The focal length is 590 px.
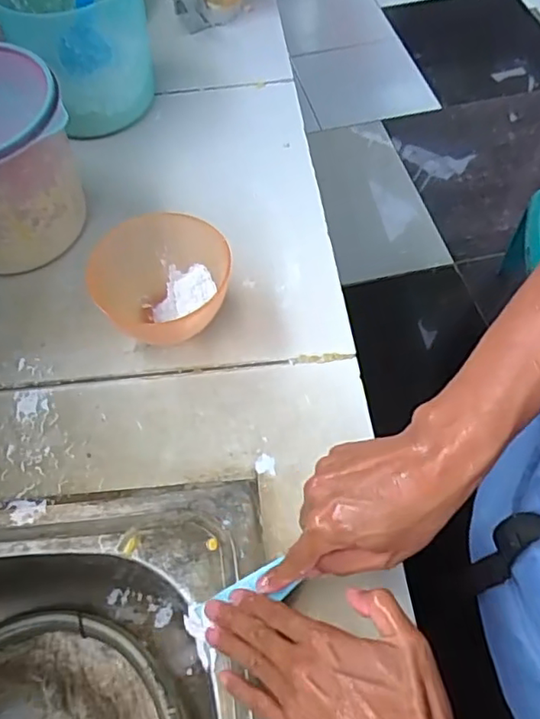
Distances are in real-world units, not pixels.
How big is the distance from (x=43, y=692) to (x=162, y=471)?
237mm

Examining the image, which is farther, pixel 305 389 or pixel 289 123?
pixel 289 123

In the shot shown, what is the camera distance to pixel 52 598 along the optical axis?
0.530m

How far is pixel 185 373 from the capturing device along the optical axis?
535 millimetres

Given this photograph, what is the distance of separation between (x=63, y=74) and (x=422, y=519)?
57.0 cm

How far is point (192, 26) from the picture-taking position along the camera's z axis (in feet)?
2.599

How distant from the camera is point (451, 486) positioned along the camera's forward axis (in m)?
0.373

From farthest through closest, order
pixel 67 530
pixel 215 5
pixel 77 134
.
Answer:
pixel 215 5
pixel 77 134
pixel 67 530

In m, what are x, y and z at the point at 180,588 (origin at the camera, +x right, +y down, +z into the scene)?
(-0.070, 0.179, 0.451)

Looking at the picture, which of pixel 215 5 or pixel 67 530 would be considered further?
pixel 215 5

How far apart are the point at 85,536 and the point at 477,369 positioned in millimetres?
322

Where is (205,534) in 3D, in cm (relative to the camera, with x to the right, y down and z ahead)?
(-5.3, 14.2, 47.2)

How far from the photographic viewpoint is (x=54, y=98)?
49.2 cm

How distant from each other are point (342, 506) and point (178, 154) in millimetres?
489

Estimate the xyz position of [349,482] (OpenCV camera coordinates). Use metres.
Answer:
(0.051, 0.080, 0.392)

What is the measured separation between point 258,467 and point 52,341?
23.5 cm

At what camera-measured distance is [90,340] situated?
0.551 m

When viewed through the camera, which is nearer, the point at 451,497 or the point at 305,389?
the point at 451,497

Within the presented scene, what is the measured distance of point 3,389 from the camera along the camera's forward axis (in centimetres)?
52.3

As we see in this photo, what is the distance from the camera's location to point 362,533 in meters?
0.376

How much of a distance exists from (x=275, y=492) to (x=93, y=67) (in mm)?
495

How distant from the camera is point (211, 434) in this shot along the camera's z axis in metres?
0.506

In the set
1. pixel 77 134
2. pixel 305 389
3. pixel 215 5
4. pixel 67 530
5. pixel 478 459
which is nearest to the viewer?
pixel 478 459
